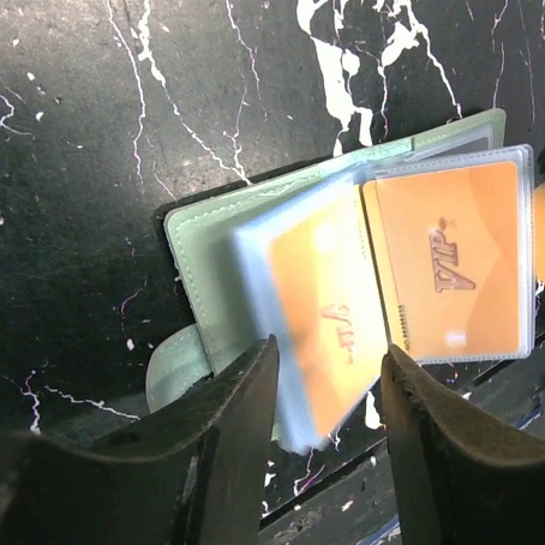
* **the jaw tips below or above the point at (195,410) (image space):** Above
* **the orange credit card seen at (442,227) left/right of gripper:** Right
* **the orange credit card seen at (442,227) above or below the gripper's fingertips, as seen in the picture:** Above
